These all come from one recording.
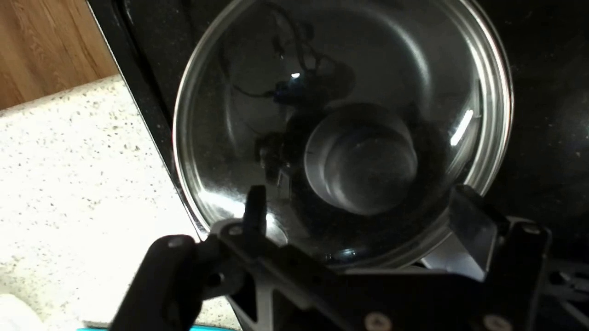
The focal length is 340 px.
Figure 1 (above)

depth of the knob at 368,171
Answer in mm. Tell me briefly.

Close to 147 millimeters.

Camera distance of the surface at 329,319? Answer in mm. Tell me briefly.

73 millimeters, roughly.

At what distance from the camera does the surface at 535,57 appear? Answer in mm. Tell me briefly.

Roughly 288 millimeters.

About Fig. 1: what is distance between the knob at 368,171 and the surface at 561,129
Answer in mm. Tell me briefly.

About 276 millimeters, straight-line.

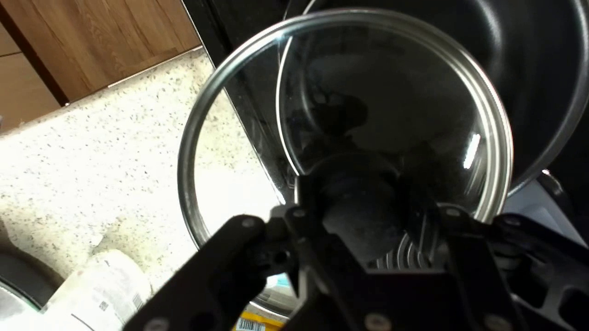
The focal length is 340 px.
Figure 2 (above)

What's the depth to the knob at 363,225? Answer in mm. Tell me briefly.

Close to 159 millimeters.

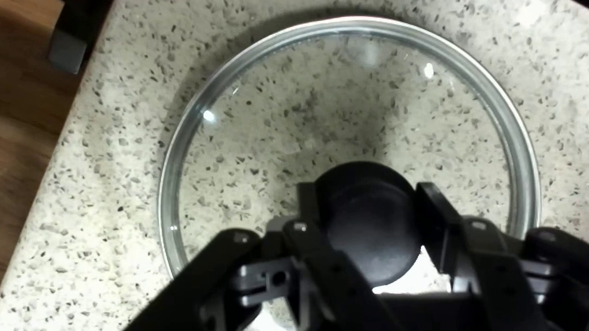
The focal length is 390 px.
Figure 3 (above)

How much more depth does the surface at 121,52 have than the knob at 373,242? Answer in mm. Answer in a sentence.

Depth difference is 39 millimeters.

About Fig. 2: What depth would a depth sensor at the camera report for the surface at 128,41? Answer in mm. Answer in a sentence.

I'd say 1149 millimeters.

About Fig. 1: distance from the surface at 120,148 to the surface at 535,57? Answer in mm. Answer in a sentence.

It comes to 391 millimeters.

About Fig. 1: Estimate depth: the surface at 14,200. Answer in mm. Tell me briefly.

352 millimeters from the camera.

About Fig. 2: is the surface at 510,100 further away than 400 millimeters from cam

no

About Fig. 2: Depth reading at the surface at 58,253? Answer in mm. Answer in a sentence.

It's about 468 millimeters away.

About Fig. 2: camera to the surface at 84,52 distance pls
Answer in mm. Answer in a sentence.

I'd say 1168 millimeters.

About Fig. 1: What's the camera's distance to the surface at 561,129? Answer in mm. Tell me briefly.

Depth: 315 millimeters.

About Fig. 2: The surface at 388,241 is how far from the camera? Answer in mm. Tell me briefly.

Roughly 160 millimeters.

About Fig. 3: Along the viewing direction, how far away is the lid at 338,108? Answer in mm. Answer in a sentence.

That's 203 millimeters.

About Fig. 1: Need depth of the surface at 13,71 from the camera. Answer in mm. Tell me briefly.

About 1086 millimeters.

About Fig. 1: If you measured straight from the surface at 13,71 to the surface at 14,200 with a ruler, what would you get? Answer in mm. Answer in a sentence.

My estimate is 1018 millimeters.

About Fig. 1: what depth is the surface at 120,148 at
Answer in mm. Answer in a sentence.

It's about 338 millimeters away.

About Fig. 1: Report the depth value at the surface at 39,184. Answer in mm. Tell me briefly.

Roughly 347 millimeters from the viewpoint.

